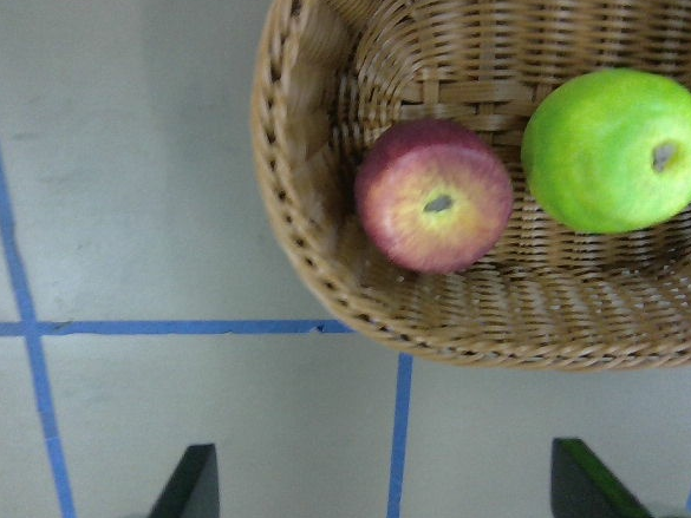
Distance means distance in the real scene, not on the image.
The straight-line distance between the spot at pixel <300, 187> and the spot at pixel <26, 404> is 25.1 cm.
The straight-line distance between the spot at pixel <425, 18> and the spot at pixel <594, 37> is 9.2 cm.
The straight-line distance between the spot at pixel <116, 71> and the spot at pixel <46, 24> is 4.0 cm.
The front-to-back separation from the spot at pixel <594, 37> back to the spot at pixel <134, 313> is 4.7 cm.
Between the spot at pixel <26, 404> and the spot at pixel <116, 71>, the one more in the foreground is the spot at pixel <116, 71>.
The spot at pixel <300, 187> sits 25.3 cm from the camera.
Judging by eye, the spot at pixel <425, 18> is 28.2 cm from the camera.
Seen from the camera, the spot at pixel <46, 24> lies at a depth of 27.8 cm.
